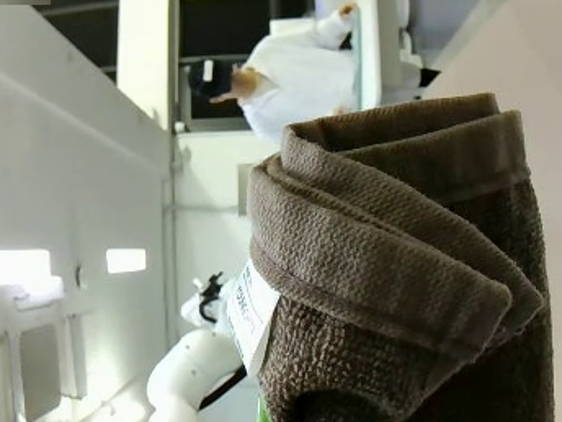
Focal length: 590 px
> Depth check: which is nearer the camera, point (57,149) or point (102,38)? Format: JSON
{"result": "point (57,149)"}
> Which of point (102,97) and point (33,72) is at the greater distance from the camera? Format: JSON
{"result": "point (102,97)"}
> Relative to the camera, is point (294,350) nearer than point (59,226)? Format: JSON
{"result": true}
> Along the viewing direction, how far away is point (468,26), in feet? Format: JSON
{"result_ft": 10.8}
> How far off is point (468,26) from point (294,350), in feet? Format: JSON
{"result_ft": 11.6}
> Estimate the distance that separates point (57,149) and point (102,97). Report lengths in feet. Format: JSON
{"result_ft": 2.9}
